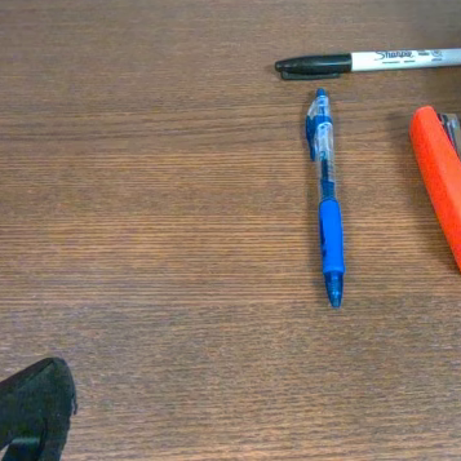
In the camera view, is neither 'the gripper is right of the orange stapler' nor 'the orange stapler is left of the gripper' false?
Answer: no
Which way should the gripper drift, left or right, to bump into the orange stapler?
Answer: right
